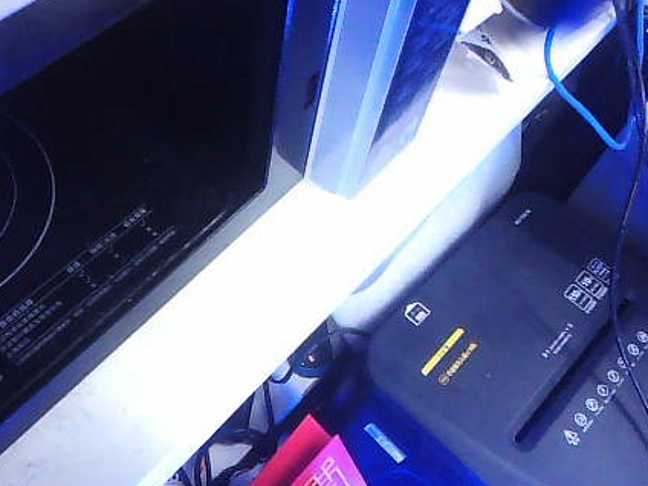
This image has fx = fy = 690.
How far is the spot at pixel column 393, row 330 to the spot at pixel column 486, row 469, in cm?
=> Approximately 15.7 cm.
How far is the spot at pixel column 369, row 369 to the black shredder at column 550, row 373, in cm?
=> Approximately 18.4 cm.
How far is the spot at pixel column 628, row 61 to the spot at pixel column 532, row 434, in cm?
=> Approximately 36.0 cm.
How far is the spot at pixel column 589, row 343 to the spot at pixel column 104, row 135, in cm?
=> Approximately 54.3 cm.
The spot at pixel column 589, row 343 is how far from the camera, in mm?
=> Approximately 735 mm.
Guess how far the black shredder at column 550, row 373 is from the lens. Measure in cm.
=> Approximately 71.1 cm.
